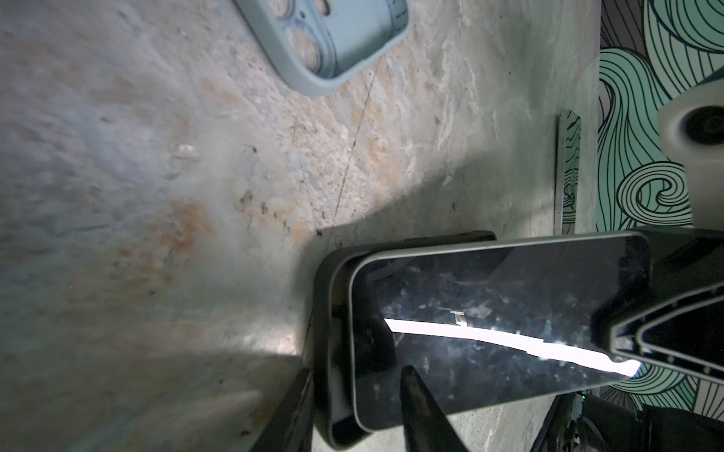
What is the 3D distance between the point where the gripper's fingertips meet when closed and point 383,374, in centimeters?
1.1

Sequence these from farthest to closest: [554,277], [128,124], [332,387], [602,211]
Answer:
[602,211] → [554,277] → [332,387] → [128,124]

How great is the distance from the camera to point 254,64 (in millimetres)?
81

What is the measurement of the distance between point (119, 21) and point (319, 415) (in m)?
0.12

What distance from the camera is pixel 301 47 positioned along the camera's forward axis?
0.299ft

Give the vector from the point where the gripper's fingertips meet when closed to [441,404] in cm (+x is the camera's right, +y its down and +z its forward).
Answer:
(3.6, 1.6, 1.2)

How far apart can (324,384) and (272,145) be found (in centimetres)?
8.1

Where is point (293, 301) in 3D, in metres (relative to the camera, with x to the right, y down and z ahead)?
(-0.023, 0.023, 0.092)

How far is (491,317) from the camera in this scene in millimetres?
109

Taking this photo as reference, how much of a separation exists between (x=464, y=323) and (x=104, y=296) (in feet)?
0.38

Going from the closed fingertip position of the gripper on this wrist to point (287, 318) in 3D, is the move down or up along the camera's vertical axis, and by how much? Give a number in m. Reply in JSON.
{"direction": "up", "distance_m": 0.022}

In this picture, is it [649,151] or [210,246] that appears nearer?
[210,246]

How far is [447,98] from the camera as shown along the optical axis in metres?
0.15

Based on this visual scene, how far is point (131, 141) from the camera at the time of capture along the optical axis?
63 millimetres

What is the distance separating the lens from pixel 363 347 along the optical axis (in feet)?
0.30

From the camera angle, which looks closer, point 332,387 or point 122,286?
point 122,286

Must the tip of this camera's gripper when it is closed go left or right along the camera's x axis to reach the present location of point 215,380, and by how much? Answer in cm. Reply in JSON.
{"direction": "left", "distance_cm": 4.2}

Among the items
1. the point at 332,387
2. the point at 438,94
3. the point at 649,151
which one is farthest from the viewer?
the point at 649,151

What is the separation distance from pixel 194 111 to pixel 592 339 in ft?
0.62

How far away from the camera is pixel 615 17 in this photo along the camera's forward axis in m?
0.49

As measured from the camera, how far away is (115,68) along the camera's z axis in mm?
61

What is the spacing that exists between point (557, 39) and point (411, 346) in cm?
37.9

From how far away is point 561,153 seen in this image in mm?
299

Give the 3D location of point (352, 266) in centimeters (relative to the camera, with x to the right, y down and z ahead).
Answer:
(-0.2, 1.2, 9.3)

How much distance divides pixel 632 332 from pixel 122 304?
0.20 metres

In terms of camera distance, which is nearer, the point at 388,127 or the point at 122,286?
the point at 122,286

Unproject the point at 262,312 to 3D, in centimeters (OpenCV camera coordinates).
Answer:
(-3.2, 2.5, 8.5)
